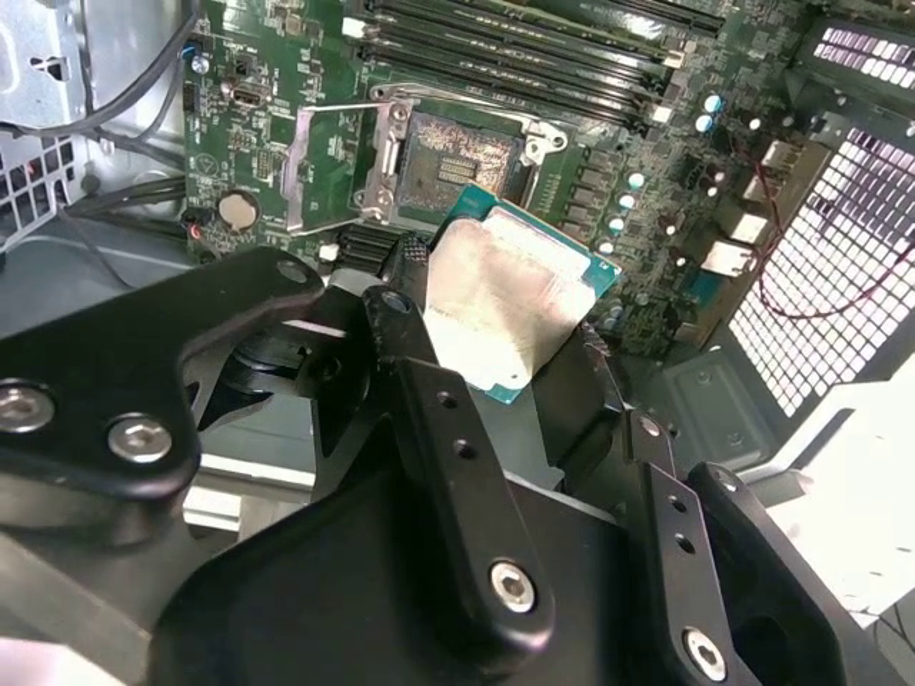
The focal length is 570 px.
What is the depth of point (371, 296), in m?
0.11
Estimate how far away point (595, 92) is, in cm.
27.6
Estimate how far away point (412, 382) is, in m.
0.09
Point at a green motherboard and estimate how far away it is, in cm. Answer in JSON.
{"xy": [345, 117], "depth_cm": 28.8}
